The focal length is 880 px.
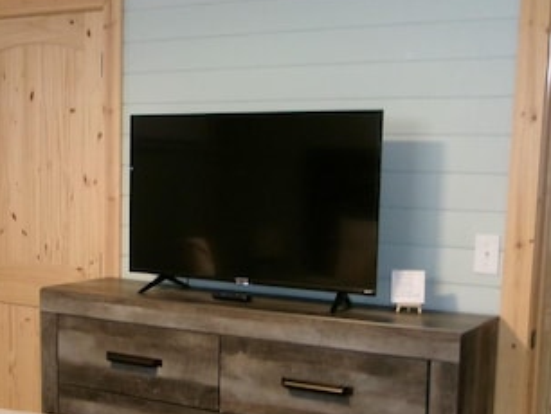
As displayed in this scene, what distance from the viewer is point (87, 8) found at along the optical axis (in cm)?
375

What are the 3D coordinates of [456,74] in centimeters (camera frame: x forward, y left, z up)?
(299, -60, 44)

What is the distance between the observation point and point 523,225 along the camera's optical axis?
9.38 ft

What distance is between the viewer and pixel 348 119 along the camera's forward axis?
2.87 m

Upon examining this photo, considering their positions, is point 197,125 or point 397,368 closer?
point 397,368

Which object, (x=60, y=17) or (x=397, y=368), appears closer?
(x=397, y=368)

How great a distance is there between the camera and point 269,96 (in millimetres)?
3315

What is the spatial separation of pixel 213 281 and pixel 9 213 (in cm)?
126

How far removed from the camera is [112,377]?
307 cm

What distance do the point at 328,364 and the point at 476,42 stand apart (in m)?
1.17

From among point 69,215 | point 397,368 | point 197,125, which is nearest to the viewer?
point 397,368

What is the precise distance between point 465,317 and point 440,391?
0.38 metres

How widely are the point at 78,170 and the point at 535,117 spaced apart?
193 cm

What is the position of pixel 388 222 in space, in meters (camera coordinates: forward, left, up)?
(3.10, -0.39, -0.06)

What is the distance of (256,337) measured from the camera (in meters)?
2.79

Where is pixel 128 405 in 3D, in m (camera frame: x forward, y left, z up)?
(3.04, 0.52, -0.70)

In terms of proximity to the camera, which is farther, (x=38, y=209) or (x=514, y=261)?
(x=38, y=209)

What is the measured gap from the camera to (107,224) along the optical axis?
3.67 meters

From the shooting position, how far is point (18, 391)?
13.1 feet

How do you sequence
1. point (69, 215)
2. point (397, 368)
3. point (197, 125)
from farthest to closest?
point (69, 215), point (197, 125), point (397, 368)

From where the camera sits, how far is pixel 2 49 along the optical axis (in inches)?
158

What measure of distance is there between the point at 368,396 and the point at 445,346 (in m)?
0.29

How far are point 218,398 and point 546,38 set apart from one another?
5.09 feet
